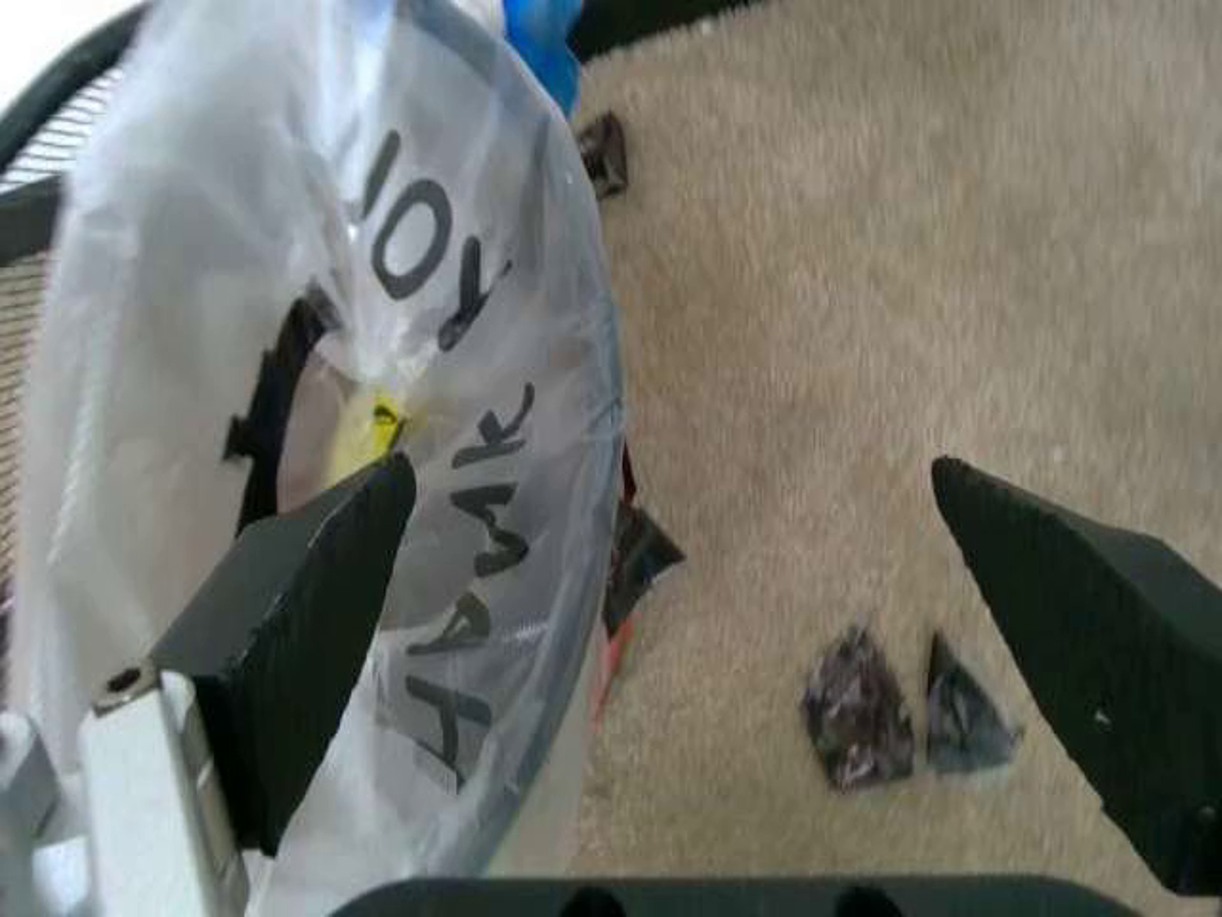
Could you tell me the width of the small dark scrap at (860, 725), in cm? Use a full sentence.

Side to side, the width of the small dark scrap at (860, 725) is about 5.5 cm.

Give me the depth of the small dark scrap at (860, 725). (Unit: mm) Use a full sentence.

Seen from the camera, the small dark scrap at (860, 725) lies at a depth of 359 mm.

